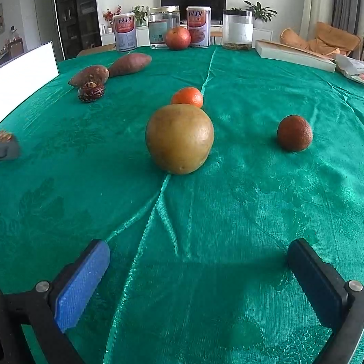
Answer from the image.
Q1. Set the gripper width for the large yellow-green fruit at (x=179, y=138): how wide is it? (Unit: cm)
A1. Approx. 4.3 cm.

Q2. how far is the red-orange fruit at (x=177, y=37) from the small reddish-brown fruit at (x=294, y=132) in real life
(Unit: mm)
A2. Approx. 427 mm.

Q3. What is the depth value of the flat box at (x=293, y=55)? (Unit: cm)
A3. Approx. 40.2 cm.

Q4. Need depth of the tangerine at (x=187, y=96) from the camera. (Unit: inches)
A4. Approx. 7.8 in.

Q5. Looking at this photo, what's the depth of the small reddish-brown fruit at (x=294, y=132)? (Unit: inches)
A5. Approx. 6.2 in.

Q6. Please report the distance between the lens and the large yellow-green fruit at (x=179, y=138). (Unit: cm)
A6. Approx. 12.4 cm.

